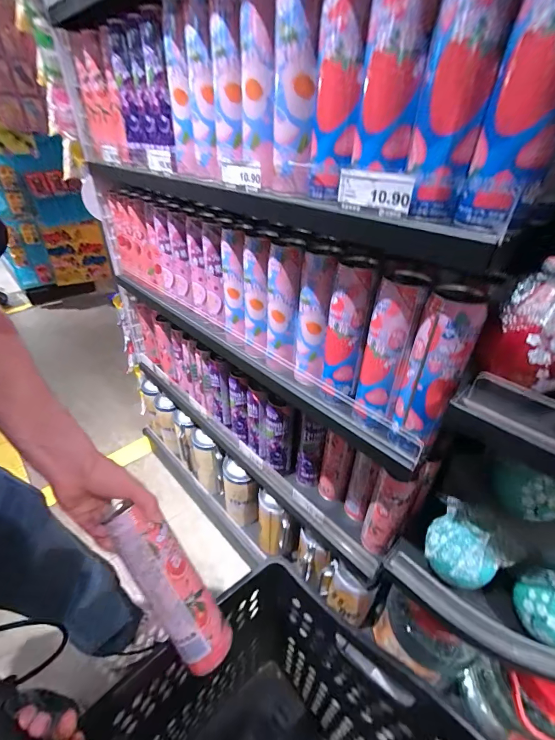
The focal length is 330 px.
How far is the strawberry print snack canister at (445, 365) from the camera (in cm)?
42.4
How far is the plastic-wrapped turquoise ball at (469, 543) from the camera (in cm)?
53.0
